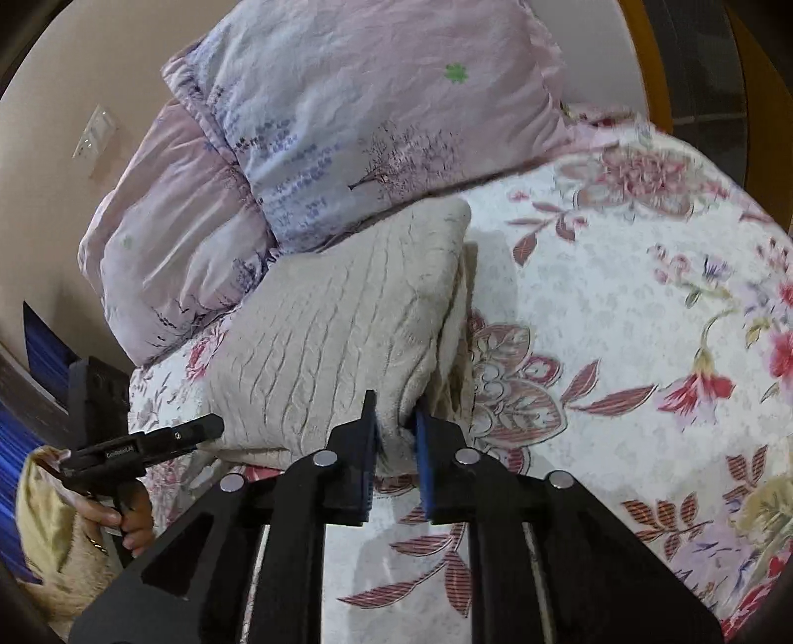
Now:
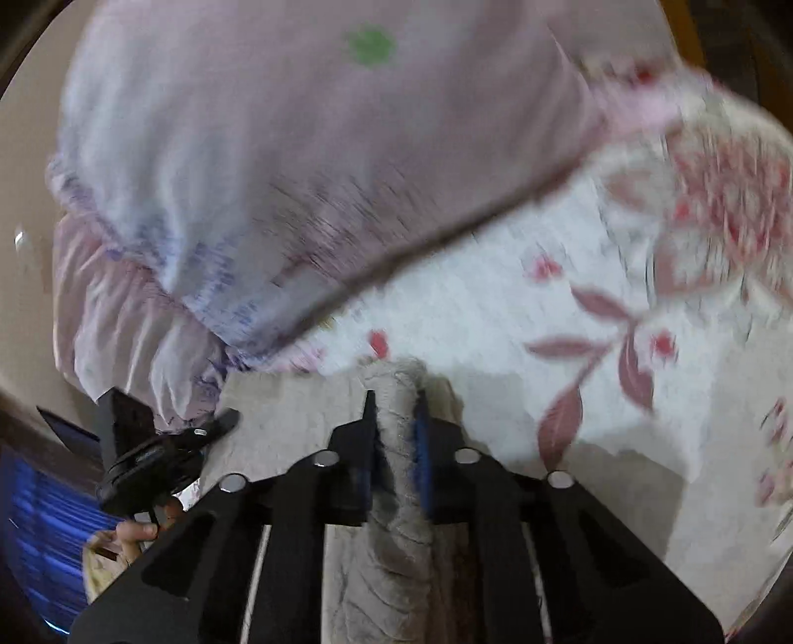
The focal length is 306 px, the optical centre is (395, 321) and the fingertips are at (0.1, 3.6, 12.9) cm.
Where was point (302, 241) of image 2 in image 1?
[382, 163]
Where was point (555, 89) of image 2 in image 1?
[539, 118]
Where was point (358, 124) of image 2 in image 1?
[439, 109]
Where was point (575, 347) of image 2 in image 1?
[532, 222]
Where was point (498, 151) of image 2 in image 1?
[502, 141]
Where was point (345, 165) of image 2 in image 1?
[426, 126]
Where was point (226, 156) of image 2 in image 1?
[363, 99]
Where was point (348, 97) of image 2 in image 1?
[438, 94]
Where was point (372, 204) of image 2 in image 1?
[433, 151]
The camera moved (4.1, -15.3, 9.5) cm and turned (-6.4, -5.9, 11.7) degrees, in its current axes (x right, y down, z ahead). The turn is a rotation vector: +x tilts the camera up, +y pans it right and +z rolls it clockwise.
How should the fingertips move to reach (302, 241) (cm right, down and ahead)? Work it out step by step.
Same point in image 1: (382, 163)
Lens distortion: too large to triangulate
Estimated depth ≈ 19.4 cm
Right of the camera ≈ -6.3 cm
Down from the camera ≈ -5.4 cm
Offset = (right, down, depth) − fingertips = (-6.3, -5.4, 19.4) − (0.1, 3.6, 12.9) = (-6.4, -9.0, 6.5) cm
Between the fingers? no
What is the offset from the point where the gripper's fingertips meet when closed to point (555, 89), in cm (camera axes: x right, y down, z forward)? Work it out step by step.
Same point in image 1: (539, 118)
Lens distortion: too large to triangulate
Estimated depth ≈ 12.5 cm
Right of the camera ≈ 9.7 cm
Down from the camera ≈ -14.1 cm
Offset = (right, down, depth) − fingertips = (9.7, -14.1, 12.5) − (0.1, 3.6, 12.9) = (9.6, -17.7, -0.4) cm
Between the fingers? no
